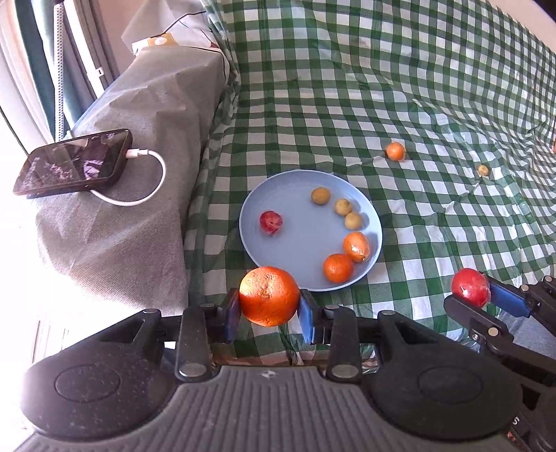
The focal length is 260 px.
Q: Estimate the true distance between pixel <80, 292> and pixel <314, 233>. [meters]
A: 0.296 m
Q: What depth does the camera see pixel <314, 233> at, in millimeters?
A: 361 mm
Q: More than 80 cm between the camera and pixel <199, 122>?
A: nope
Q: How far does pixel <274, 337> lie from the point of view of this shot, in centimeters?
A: 28.8 cm
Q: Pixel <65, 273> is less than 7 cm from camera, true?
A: nope
